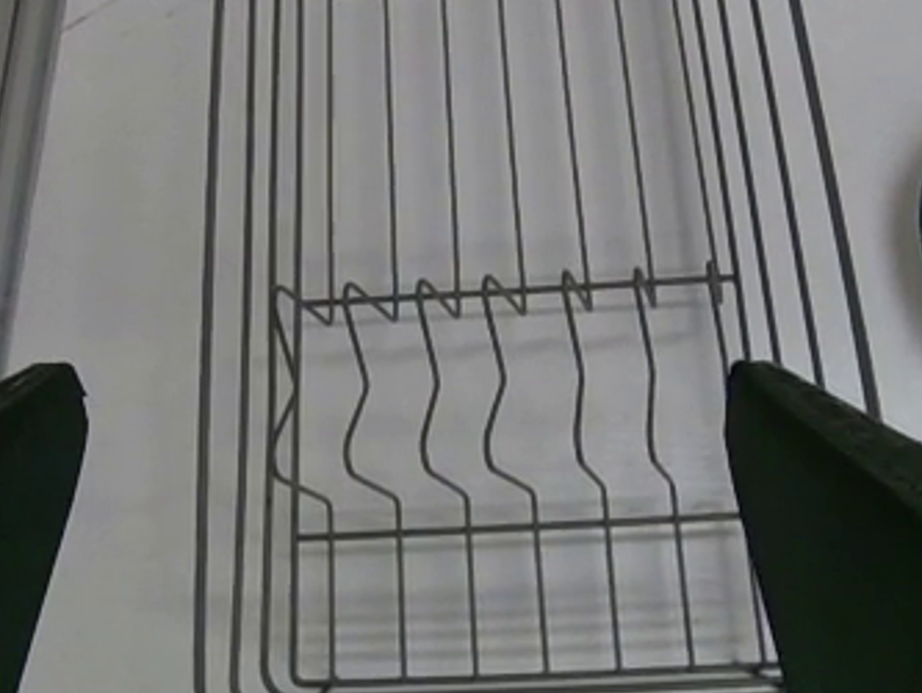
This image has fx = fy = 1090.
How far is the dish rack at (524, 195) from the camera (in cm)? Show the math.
Physical span ≈ 31.6 cm
Edge pixels: (206, 270), (851, 270)
Span in the image = 851 − 206 = 645 px
Distance = focal length × physical span / span in the image = 1090 × 31.6 / 645 = 53.4 cm
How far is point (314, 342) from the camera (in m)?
0.523
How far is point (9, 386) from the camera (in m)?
0.133
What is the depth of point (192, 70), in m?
0.583
